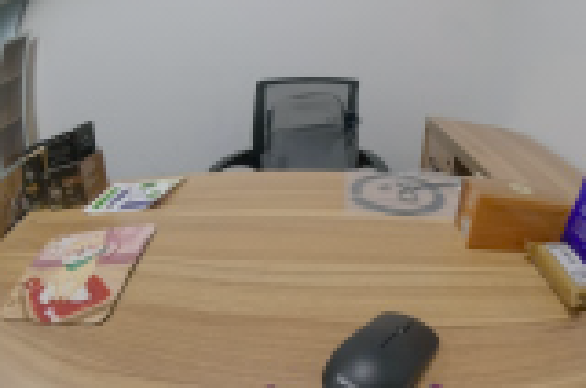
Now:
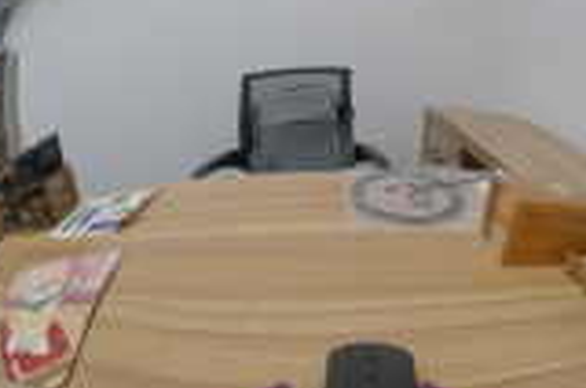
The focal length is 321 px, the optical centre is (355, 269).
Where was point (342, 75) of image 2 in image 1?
[350, 85]
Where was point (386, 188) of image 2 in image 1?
[380, 187]
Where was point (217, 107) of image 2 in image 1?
[231, 109]
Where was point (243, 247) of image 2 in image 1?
[261, 225]
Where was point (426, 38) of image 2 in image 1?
[431, 52]
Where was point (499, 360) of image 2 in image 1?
[455, 311]
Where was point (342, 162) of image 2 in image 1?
[346, 165]
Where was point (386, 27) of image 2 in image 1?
[393, 40]
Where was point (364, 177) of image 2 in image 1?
[362, 177]
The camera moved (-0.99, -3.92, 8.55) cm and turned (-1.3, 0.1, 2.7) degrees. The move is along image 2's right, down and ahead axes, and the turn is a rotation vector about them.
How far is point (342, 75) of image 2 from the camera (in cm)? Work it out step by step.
In image 1: (350, 85)
Lens distortion: too large to triangulate
Depth by eye: about 103.2 cm
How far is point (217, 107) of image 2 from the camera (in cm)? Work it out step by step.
In image 1: (231, 109)
Lens distortion: too large to triangulate
Depth by eye: about 138.5 cm
